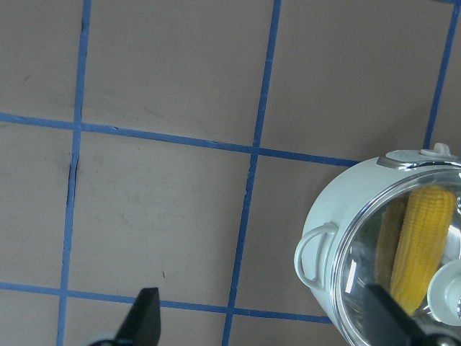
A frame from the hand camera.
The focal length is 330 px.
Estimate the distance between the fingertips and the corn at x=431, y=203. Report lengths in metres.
0.316 metres
